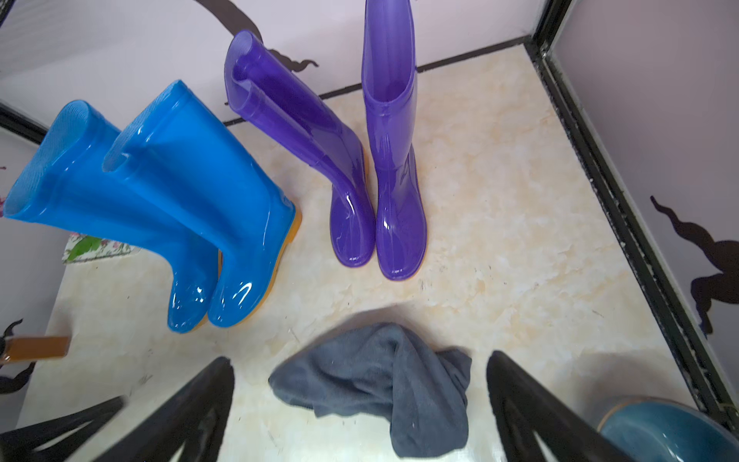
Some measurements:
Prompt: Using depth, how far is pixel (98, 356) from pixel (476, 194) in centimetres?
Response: 78.8

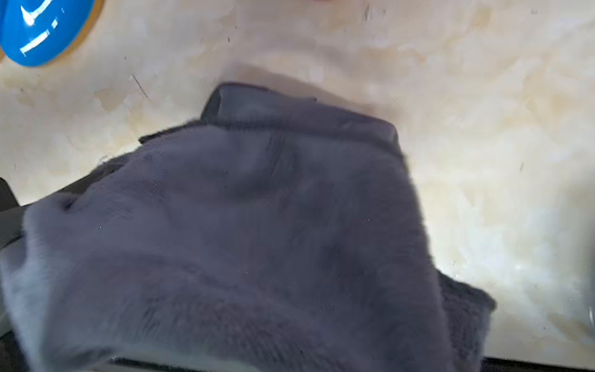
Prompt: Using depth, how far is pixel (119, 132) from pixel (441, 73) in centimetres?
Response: 31.2

